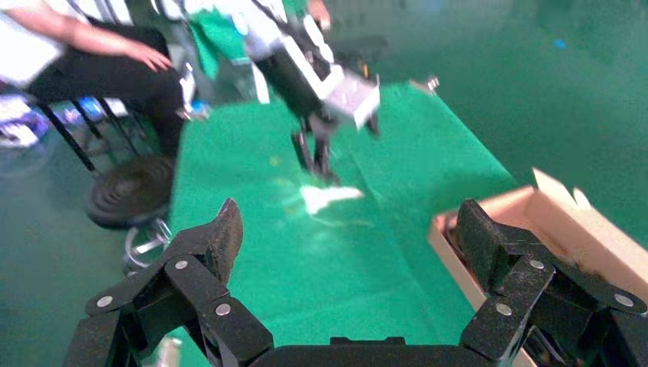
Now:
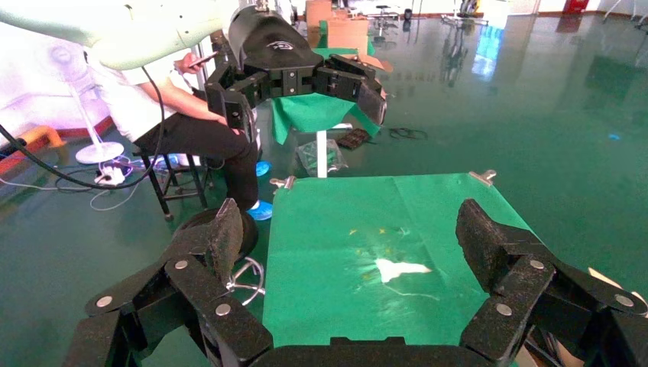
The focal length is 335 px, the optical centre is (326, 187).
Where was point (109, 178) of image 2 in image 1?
[16, 139]
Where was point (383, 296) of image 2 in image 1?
[309, 229]
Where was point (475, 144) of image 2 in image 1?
[426, 63]
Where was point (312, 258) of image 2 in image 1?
[225, 197]
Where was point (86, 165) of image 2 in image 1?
out of view
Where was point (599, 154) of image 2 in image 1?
[547, 63]
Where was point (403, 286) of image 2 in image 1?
[333, 215]
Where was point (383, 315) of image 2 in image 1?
[310, 251]
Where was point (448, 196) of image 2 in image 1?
[387, 112]
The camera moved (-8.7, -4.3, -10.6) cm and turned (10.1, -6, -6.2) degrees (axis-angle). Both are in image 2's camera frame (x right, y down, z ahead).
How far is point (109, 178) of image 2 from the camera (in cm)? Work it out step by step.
Same point in image 1: (16, 139)
Lens distortion: small
Corrected for the turn = (16, 139) rotated by (-10.1, 6, 6.2) degrees = (83, 172)
Shift in x = 83 - 109 = -26 px
Pixels from centre = 83 - 326 = -243 px
Depth = (focal length · move right - pixels from centre · move ahead) / shift = (335 · (-8.7) - (-243) · (-10.6)) / (-26) = (-2914.5 - 2575.8) / (-26) = -5490.3 / (-26) = 211.2 cm
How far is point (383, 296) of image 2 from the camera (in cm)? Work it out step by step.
Same point in image 1: (309, 229)
Lens distortion: small
Corrected for the turn = (309, 229) rotated by (-10.1, 6, 6.2) degrees = (336, 291)
Shift in x = 336 - 383 = -47 px
Pixels from centre = 336 - 326 = 10 px
Depth = (focal length · move right - pixels from centre · move ahead) / shift = (335 · (-8.7) - 10 · (-10.6)) / (-47) = (-2914.5 - (-106)) / (-47) = -2808.5 / (-47) = 59.8 cm
